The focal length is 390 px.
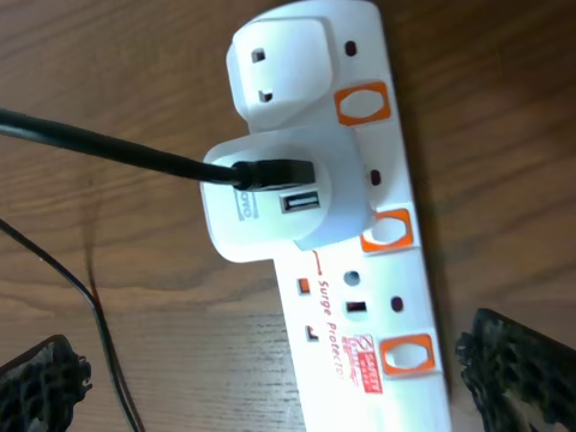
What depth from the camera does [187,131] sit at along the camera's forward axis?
0.734 feet

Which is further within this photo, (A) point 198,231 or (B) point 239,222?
(A) point 198,231

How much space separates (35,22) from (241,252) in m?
0.24

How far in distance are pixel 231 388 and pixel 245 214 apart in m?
0.13

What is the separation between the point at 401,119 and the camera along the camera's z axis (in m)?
0.18

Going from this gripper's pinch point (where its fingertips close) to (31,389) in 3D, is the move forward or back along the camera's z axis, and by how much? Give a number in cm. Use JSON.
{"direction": "back", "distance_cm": 2.5}

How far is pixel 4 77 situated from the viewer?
0.27 m

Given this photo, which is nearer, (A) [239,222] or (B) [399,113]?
(A) [239,222]

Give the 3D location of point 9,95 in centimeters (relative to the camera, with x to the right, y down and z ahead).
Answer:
(-20.8, -9.0, 27.2)

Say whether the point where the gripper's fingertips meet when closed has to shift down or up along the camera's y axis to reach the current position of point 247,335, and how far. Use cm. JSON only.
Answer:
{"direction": "down", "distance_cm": 3.4}

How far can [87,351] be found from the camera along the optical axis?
0.27m

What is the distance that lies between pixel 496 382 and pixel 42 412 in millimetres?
93

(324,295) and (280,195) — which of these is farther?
(324,295)

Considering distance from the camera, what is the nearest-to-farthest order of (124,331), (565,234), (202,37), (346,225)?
(346,225), (565,234), (202,37), (124,331)

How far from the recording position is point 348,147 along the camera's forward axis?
5.48 inches

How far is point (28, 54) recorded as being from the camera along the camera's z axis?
261mm

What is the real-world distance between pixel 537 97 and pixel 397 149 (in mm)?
60

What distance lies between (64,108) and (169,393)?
0.668ft

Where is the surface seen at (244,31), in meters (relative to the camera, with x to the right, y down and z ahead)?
(-0.020, -0.084, 0.175)

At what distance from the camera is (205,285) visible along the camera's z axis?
0.751 ft

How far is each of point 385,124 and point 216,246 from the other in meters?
0.09

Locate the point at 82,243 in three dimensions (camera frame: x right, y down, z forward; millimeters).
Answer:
(-144, 19, 262)

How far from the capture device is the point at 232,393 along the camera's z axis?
0.23 metres

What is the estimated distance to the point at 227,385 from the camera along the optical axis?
0.757 feet

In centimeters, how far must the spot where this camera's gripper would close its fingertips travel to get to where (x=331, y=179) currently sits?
6.7

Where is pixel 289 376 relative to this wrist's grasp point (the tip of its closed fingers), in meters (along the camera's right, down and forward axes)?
(0.009, 0.054, 0.122)

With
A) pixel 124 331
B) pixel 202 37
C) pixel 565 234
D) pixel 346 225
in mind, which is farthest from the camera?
pixel 124 331
